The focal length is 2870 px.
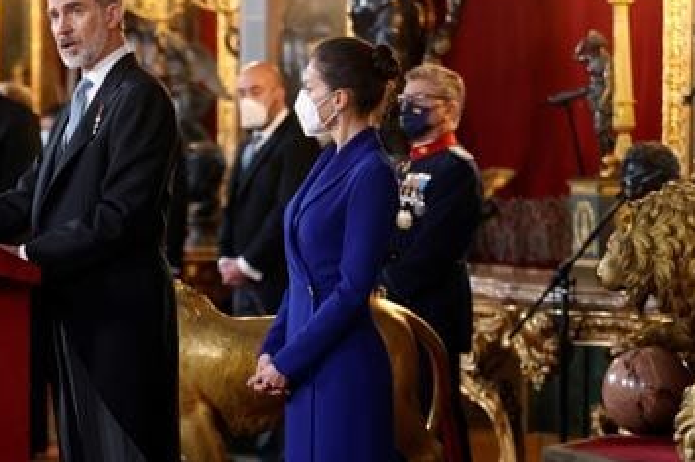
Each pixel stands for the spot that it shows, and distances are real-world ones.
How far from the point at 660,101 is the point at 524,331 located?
1582mm

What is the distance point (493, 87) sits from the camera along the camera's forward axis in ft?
41.5

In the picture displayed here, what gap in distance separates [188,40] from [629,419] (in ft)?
24.7

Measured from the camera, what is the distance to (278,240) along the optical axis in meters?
9.85

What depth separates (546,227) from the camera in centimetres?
1185

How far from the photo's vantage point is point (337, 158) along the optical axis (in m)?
6.10

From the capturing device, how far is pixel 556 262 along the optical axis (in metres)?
11.6

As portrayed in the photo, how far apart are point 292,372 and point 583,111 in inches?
252

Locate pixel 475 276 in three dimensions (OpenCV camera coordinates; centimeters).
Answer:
(51, 18, 1137)

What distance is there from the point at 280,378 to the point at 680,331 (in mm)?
1843

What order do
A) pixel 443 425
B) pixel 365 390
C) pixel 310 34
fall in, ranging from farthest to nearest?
pixel 310 34, pixel 443 425, pixel 365 390

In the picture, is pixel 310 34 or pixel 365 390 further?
pixel 310 34

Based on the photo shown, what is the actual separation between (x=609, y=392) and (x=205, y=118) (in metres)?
6.75

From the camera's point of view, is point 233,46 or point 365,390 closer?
point 365,390

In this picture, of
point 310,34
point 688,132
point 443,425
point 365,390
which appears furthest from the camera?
point 310,34

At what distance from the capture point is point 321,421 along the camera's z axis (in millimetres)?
6018

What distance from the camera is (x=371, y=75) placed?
6097 mm

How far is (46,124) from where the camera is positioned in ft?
44.8

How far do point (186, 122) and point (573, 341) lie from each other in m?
3.53

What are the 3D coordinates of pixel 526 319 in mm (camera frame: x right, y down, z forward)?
(602, 298, 9678)

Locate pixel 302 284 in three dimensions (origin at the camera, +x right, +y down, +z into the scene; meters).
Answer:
(-0.10, 0.11, 6.12)

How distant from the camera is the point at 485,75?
12677 millimetres

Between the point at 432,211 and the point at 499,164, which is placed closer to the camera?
the point at 432,211
